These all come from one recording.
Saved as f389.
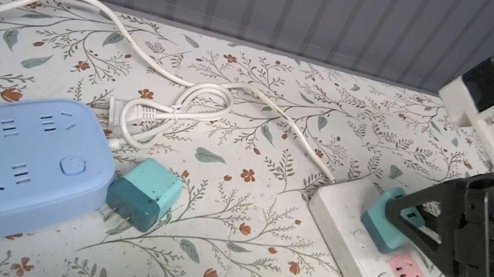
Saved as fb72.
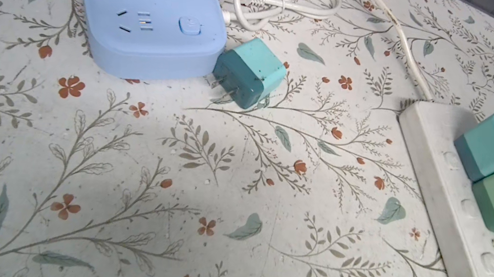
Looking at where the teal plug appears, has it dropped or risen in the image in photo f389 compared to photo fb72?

dropped

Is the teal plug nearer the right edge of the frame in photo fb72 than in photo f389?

yes

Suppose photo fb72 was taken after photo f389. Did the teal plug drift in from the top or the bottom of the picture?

the bottom

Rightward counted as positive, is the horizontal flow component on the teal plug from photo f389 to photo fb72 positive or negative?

positive

